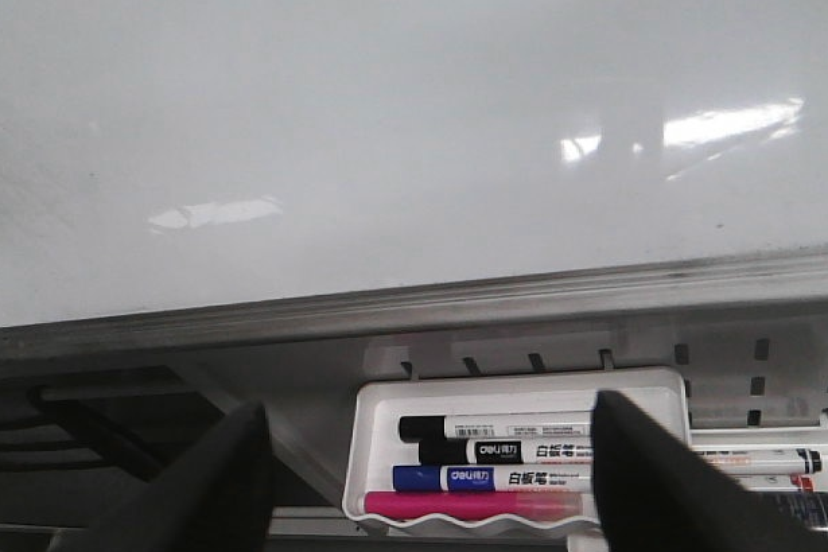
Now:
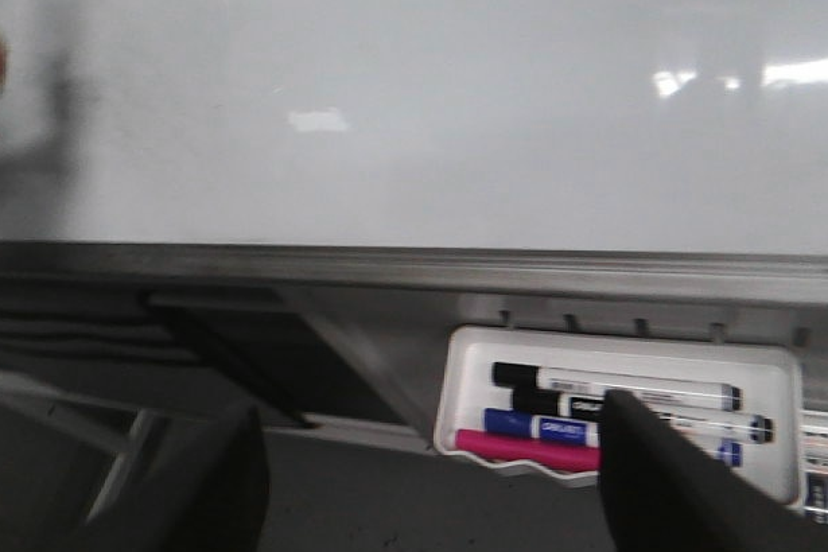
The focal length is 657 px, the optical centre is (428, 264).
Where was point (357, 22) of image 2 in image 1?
[219, 85]
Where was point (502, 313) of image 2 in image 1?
[406, 365]
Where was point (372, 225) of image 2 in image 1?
[251, 280]
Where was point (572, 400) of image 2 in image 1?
[478, 445]
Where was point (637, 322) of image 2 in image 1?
[533, 357]
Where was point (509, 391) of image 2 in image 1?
[416, 445]
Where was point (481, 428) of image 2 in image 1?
[390, 488]
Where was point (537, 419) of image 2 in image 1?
[445, 469]
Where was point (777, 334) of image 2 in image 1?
[661, 354]
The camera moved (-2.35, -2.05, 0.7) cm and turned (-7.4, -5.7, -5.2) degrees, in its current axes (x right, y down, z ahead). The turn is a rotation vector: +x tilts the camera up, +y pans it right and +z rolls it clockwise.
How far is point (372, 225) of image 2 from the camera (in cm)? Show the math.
Match in image 1: (251, 280)
Lens distortion: small
Without the rotation = (251, 280) rotated by (7.4, 5.7, 5.2) degrees = (322, 183)
Parallax in x = 322 - 372 = -50 px
Pixels from centre = 322 - 428 = -106 px
Depth = (focal length · move right - pixels from centre · move ahead) / parallax = (657 · (-2.35) - (-106) · 0.7) / (-50) = (-1543.95 - (-74.2)) / (-50) = -1469.75 / (-50) = 29.4 cm
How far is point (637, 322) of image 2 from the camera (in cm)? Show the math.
Match in image 1: (533, 357)
Lens distortion: small
Without the rotation = (533, 357) rotated by (7.4, 5.7, 5.2) degrees = (595, 285)
Parallax in x = 595 - 637 = -42 px
Pixels from centre = 595 - 428 = 167 px
Depth = (focal length · move right - pixels from centre · move ahead) / parallax = (657 · (-2.35) - 167 · 0.7) / (-42) = (-1543.95 - 116.9) / (-42) = -1660.85 / (-42) = 39.5 cm
